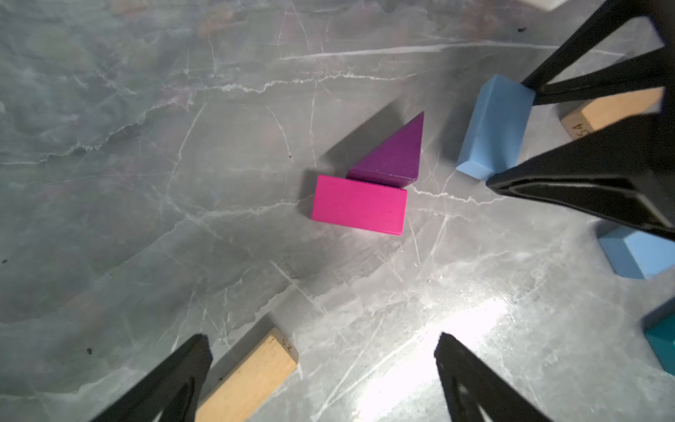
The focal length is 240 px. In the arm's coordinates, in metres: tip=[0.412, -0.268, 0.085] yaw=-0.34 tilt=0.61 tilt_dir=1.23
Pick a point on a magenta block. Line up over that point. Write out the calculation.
Magenta block: at (350, 203)
Spot straight below the gripper: (328, 305)
Offset right in the picture ≈ 0.015 m
Offset up in the picture ≈ 0.064 m
Picture right, in the arm's axes = (cos(yaw), sin(yaw)) = (cos(-0.34), sin(-0.34)) = (0.943, -0.333)
Picture up, in the arm's axes = (-sin(yaw), cos(yaw)) = (0.333, 0.943)
Move = offset right × picture right + offset up × picture up = 0.015 × (0.943, -0.333) + 0.064 × (0.333, 0.943) = (0.035, 0.055) m
Goal = tip + move = (0.412, -0.268) + (0.035, 0.055) = (0.447, -0.213) m
Distance to move = √(0.035² + 0.055²) = 0.065 m
Lined up before the move (within 0.02 m)? 0.065 ≥ 0.02, so no
